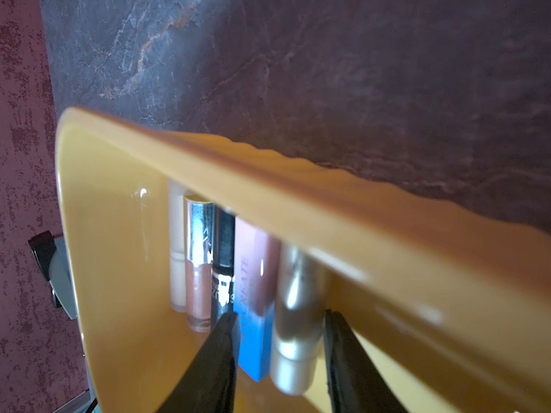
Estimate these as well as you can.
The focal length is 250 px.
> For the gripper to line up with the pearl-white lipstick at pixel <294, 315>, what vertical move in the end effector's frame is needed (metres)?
up by 0.008 m
